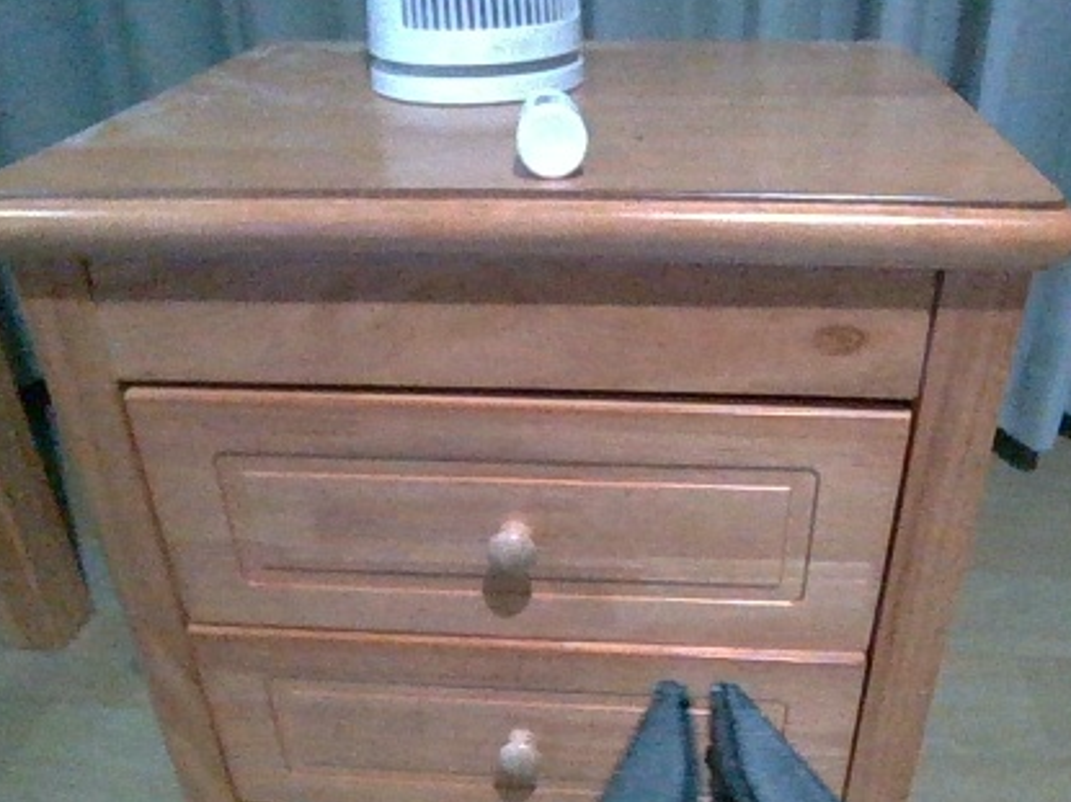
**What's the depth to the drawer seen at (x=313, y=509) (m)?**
Roughly 0.545 m.

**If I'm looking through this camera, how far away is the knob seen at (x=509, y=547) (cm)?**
That's 53.6 cm.

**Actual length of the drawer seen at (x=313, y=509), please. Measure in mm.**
My estimate is 387 mm.

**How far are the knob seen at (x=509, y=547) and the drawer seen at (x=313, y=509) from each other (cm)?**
approx 10.7 cm

